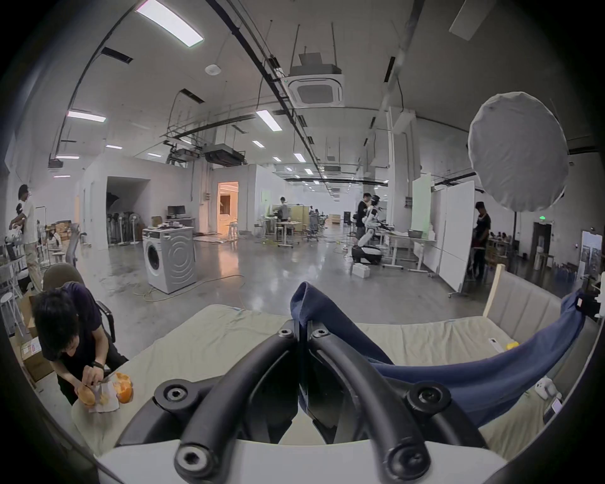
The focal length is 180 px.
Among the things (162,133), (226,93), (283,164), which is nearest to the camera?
(226,93)

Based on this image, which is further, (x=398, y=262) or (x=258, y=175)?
(x=258, y=175)

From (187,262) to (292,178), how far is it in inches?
234.08

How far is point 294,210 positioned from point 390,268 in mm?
4286

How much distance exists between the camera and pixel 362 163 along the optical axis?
6951 mm

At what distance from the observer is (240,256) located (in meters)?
4.211

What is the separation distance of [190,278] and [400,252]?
5.197 metres

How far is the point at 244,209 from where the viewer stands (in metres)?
6.766

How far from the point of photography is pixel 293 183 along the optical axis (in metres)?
7.218

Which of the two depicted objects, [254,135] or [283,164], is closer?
[254,135]

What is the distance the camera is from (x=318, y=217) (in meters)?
6.776

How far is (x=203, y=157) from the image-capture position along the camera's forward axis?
19.779ft

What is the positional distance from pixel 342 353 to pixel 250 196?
7.136 m

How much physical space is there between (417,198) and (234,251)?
16.037 feet

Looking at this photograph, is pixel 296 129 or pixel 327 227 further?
pixel 327 227

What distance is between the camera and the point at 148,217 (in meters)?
4.752

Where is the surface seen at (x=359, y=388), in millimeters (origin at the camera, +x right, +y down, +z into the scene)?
(20, 53, 49)

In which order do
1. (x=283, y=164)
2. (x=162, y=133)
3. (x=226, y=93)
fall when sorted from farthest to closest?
(x=283, y=164), (x=162, y=133), (x=226, y=93)

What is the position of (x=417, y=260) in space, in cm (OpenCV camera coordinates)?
(300.8, 45.8, 409.5)

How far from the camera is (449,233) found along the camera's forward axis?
2572 mm

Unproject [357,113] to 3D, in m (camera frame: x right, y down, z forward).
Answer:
(1.896, -4.490, 4.996)

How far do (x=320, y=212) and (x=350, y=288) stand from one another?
4845 mm

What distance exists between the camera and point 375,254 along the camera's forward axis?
3.763 m
